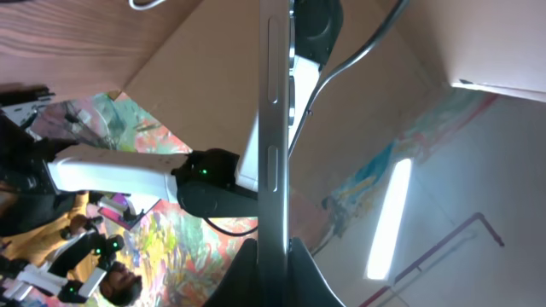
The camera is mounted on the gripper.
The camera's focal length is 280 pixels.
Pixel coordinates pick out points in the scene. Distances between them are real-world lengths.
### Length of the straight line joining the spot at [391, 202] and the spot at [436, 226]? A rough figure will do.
0.4 metres.

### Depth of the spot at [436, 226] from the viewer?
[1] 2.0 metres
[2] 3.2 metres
1

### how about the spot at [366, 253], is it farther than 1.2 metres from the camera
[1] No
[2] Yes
2

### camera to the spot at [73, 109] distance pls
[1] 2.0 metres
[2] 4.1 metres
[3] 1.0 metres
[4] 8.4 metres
1

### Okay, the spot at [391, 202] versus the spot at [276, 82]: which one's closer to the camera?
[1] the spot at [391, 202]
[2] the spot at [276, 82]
2

